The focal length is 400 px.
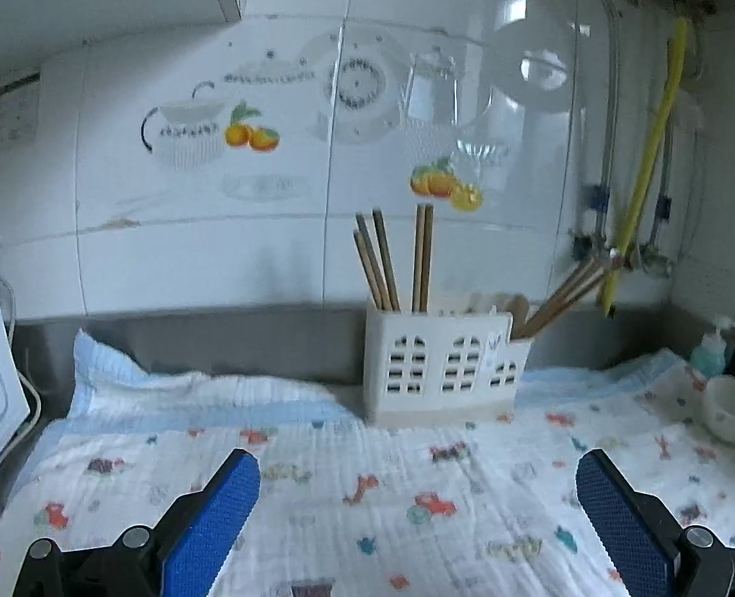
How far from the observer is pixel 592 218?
0.532 meters

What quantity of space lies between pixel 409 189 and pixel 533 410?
0.326m

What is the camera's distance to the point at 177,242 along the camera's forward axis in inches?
17.16

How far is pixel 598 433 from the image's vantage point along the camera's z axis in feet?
1.356

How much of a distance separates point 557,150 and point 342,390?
17.48 inches

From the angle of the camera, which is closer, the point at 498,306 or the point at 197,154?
the point at 197,154

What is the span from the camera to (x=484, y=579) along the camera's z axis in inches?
9.23

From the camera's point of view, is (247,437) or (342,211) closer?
(247,437)

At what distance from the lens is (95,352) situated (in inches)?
15.30

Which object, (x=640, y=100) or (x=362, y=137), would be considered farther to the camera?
(x=640, y=100)

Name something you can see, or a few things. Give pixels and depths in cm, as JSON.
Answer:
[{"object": "worktop", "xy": [299, 335], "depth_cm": 47.9}]

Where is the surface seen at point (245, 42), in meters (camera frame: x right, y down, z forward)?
(-0.151, -0.301, 0.377)

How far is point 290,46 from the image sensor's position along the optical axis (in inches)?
15.35

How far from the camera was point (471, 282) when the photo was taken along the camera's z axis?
52.8 cm

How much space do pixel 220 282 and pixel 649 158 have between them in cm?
62.0

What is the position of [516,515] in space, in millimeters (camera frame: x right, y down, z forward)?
(130, 194, 297)

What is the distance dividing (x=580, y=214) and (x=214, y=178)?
507 millimetres

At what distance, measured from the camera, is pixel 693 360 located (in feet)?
1.578
